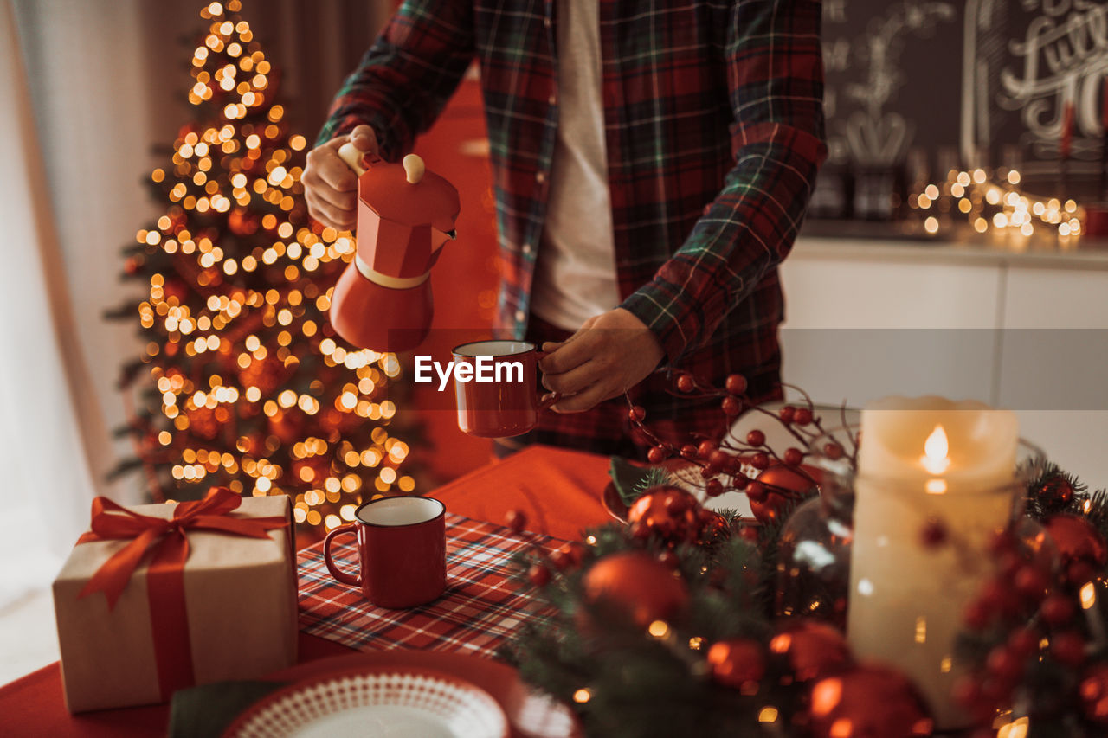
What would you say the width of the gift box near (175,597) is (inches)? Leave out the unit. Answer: 8.0
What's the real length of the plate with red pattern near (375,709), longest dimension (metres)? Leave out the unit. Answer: 0.193
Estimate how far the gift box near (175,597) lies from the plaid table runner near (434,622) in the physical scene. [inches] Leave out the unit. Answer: 9.3
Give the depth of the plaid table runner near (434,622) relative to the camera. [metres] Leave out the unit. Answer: 1.200
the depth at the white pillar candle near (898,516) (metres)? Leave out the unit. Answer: 0.889
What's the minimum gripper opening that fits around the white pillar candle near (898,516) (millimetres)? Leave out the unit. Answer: 89
